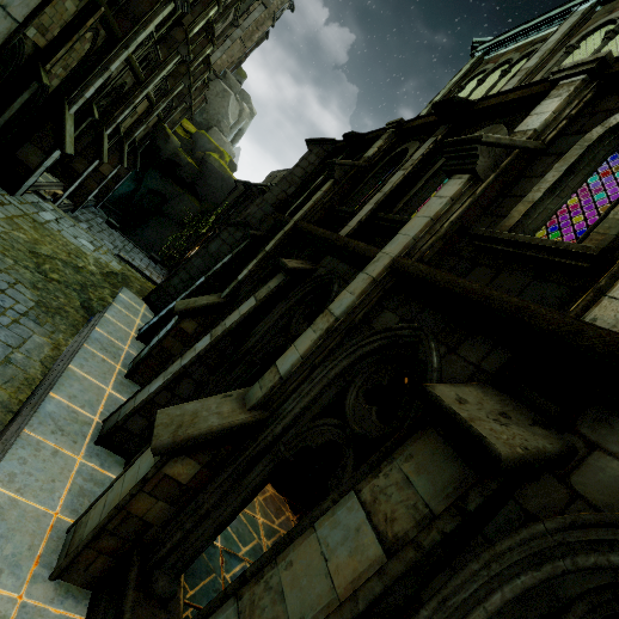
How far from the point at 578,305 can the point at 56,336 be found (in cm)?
996

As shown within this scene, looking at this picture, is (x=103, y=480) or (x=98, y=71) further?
(x=98, y=71)

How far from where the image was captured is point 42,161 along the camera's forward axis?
13266 mm

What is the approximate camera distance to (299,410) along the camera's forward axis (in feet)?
14.5

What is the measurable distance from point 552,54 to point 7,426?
44.1 feet

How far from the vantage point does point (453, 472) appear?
7.76 feet

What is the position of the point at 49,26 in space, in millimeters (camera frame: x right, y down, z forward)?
(-6773, -7384, 9669)

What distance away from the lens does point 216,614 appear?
270 cm

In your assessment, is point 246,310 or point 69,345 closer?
point 246,310

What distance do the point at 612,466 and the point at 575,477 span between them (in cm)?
19

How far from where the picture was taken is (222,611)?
269cm

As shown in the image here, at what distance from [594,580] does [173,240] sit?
36535 mm

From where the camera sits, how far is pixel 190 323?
30.3 ft

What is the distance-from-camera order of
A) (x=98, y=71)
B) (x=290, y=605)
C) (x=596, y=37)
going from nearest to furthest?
(x=290, y=605)
(x=596, y=37)
(x=98, y=71)

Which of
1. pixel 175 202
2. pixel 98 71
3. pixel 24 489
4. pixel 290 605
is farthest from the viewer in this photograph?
pixel 175 202

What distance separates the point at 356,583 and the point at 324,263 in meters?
5.13

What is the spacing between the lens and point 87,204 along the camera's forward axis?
2746cm

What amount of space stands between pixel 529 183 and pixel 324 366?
10.7 feet

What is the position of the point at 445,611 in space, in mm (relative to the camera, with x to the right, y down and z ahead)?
(744, 1649, 2171)

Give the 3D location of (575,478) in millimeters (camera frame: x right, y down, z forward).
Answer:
(1470, 928, 2153)

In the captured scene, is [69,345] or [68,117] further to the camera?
[68,117]

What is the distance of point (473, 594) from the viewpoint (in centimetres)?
214

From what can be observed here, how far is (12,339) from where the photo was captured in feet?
25.2
